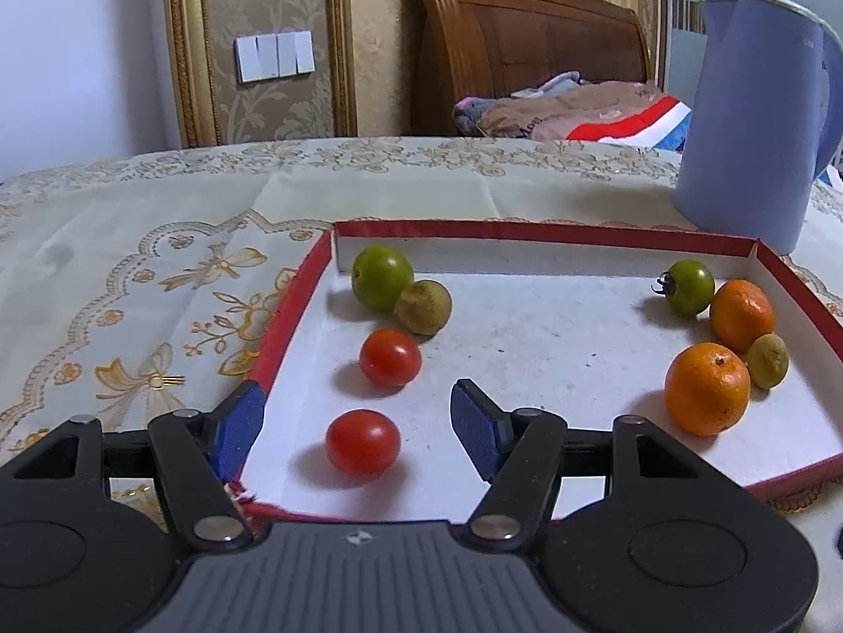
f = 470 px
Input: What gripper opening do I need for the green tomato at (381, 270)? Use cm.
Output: Looks like 3.0 cm.
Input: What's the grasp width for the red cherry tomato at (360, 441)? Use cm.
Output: About 2.7 cm, judging by the image.
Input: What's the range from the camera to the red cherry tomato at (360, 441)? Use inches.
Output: 6.3 in or so.
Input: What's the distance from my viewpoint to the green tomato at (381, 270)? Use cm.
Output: Its depth is about 24.5 cm.
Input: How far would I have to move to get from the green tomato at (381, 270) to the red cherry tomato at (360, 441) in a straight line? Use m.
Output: The distance is about 0.105 m.
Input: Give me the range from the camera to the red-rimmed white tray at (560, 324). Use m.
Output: I'd estimate 0.242 m.
